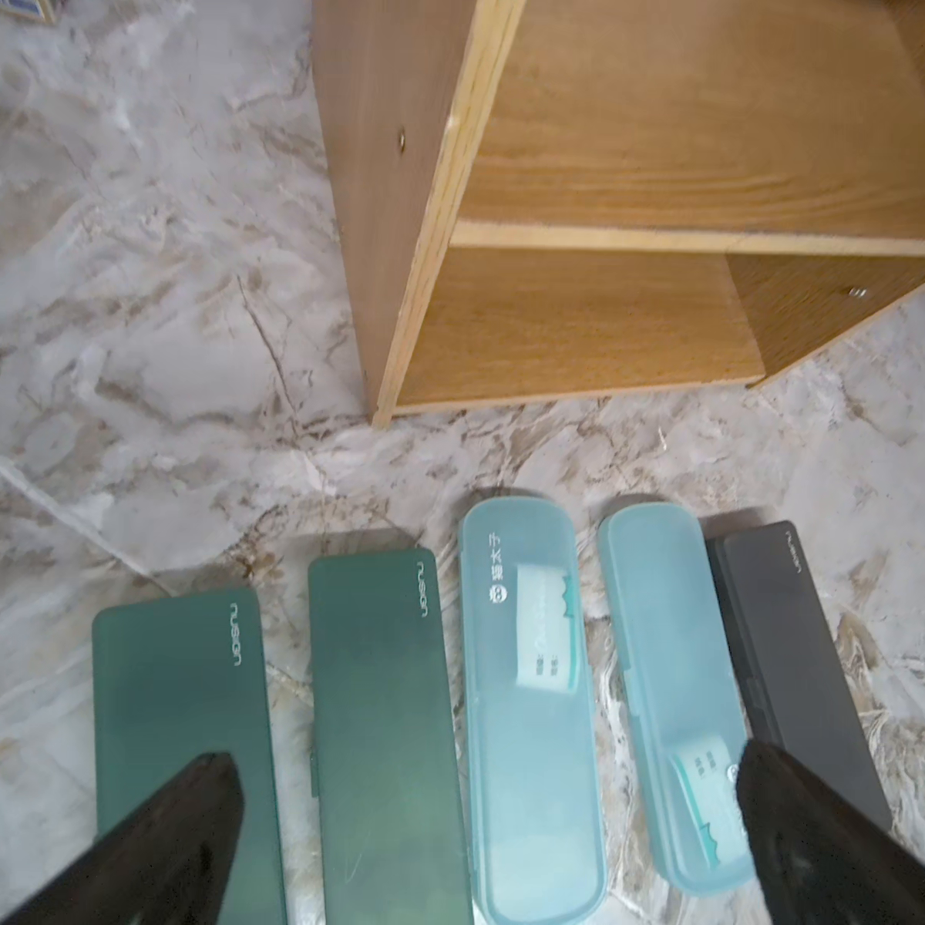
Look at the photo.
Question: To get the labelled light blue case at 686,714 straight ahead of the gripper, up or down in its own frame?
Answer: Down

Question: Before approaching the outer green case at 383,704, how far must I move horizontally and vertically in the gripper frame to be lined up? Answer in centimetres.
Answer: 5 centimetres to the left, then 12 centimetres down

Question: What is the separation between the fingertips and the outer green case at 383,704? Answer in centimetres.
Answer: 18 centimetres

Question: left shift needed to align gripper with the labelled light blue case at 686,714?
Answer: No

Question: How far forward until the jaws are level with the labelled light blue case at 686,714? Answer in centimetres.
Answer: 16 centimetres

